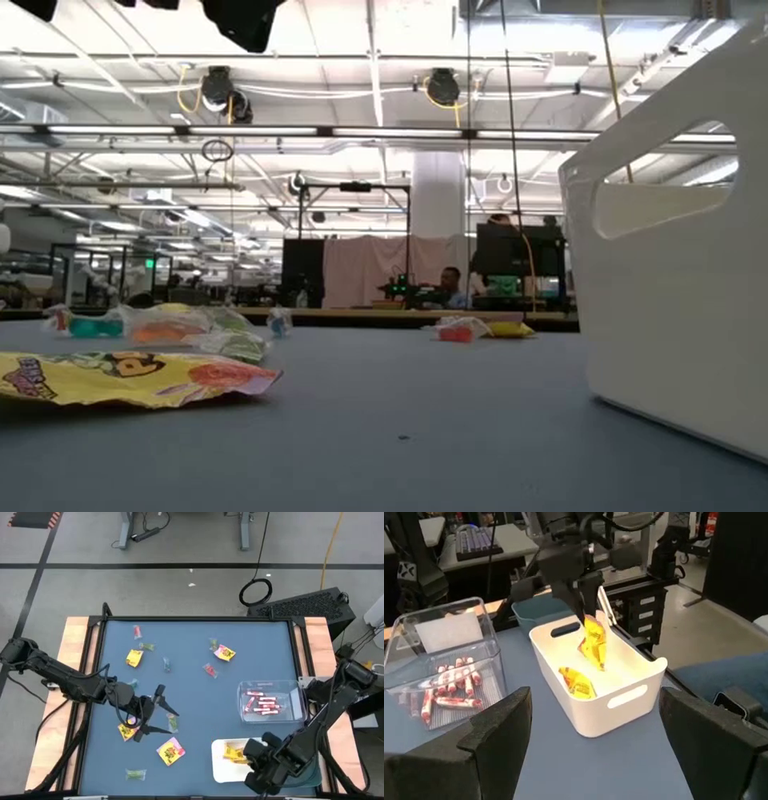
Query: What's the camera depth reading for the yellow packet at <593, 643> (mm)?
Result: around 364 millimeters
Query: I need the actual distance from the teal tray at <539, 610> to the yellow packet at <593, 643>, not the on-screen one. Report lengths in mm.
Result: around 265 millimeters
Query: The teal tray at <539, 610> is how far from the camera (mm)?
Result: around 590 millimeters
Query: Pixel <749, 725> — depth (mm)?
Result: around 71 millimeters
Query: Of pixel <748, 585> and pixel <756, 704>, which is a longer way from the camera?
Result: pixel <748, 585>
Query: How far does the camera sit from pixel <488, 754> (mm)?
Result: around 65 millimeters
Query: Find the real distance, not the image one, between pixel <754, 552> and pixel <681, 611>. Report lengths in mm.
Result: around 649 millimeters
